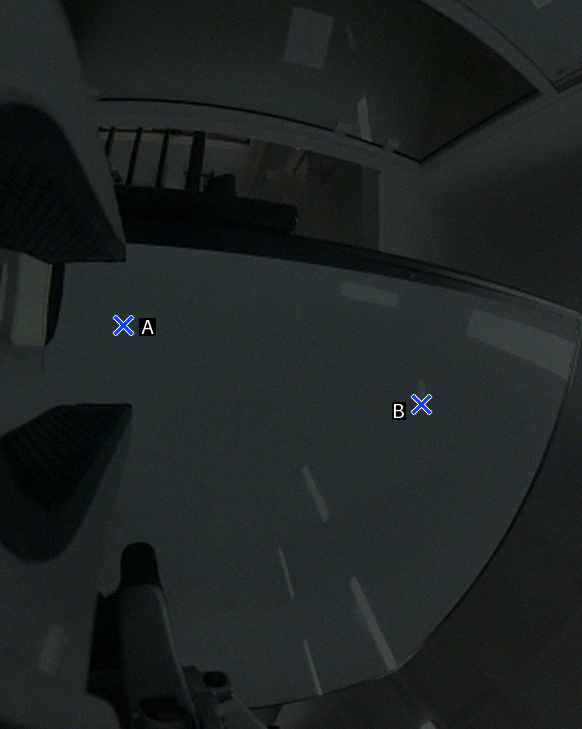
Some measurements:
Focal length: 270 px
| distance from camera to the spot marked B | 27 cm. |
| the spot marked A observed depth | 17 cm. |
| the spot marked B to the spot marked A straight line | 28 cm. |
